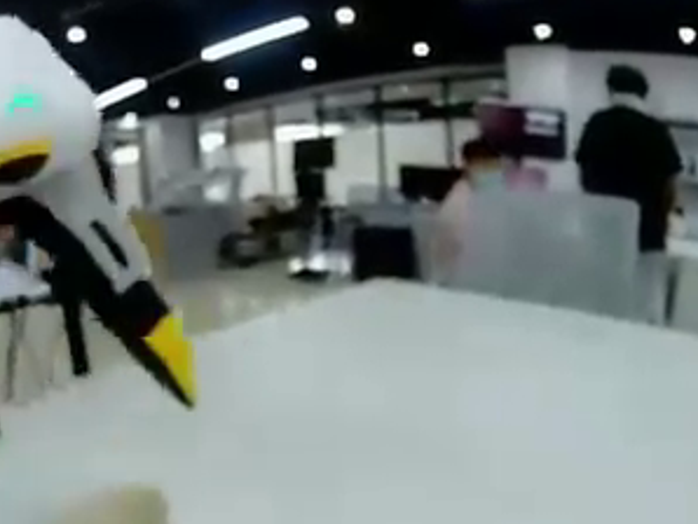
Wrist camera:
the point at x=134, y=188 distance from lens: 218 inches
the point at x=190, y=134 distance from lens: 228 inches
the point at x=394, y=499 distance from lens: 16 inches
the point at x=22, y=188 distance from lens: 6 inches
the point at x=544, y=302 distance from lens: 44 inches
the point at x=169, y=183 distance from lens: 220 inches
